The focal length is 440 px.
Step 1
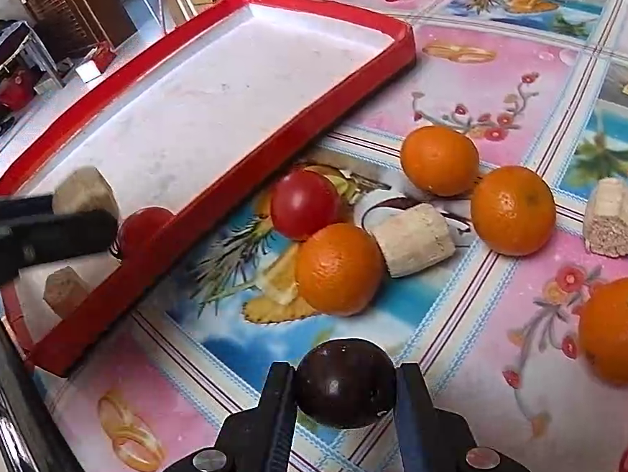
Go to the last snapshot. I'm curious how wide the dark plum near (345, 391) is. 0.026 metres
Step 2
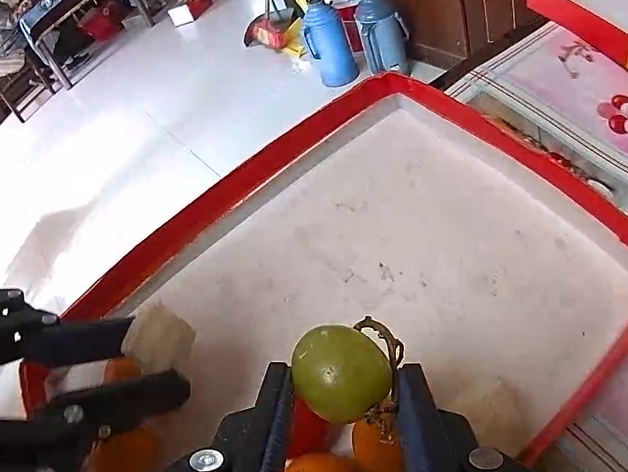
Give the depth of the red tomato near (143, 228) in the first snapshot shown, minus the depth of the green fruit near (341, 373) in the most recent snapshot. 0.098 metres
